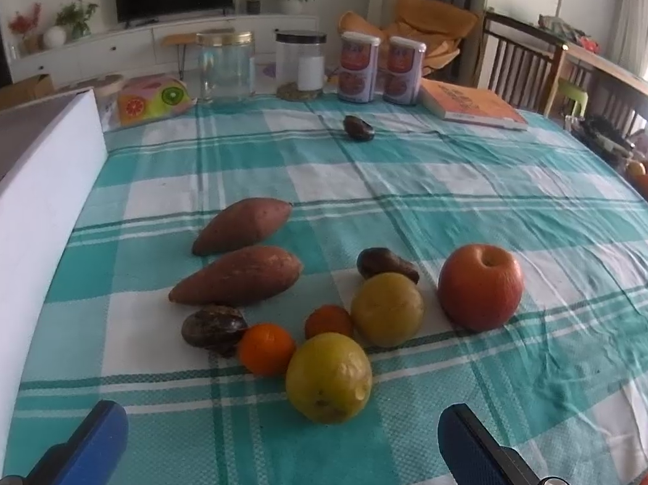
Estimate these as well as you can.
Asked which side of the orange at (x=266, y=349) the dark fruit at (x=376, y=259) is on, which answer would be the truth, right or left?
right
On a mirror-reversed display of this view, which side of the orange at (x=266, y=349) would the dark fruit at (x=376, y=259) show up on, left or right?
left
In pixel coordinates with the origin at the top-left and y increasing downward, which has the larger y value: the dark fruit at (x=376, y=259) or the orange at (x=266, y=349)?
the orange
